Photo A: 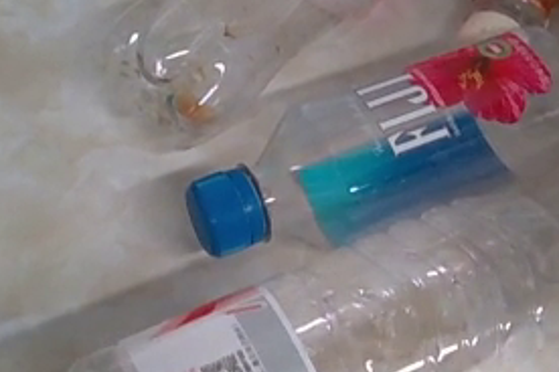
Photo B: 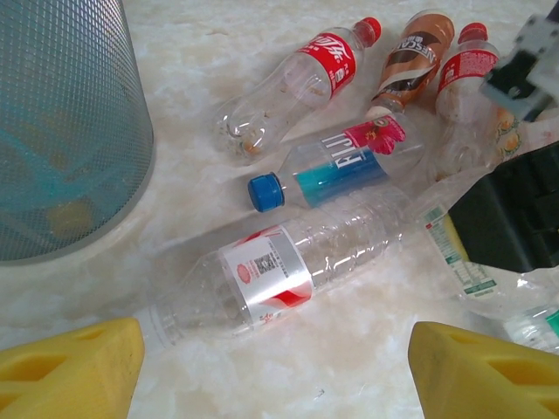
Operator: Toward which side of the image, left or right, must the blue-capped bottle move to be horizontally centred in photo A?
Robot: left
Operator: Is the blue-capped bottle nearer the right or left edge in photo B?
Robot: right
